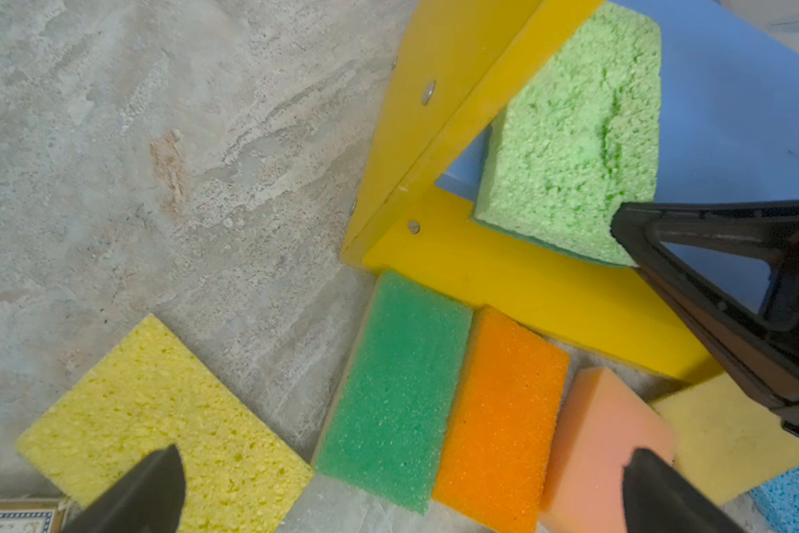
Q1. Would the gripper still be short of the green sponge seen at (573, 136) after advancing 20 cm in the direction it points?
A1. no

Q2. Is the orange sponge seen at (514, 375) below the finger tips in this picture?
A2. no

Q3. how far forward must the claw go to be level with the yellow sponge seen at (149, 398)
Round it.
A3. 11 cm

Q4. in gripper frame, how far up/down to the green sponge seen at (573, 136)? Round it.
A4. up by 3 cm

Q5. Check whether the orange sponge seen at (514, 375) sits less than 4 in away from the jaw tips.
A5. no

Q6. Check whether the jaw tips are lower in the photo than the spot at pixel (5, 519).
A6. no

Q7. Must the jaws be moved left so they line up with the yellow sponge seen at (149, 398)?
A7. yes

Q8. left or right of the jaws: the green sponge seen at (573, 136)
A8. right

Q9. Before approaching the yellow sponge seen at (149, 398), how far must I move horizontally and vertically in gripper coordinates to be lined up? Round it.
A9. left by 13 cm, then down by 10 cm

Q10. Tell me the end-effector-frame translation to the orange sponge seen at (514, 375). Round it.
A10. right by 8 cm, then down by 14 cm, then forward by 16 cm

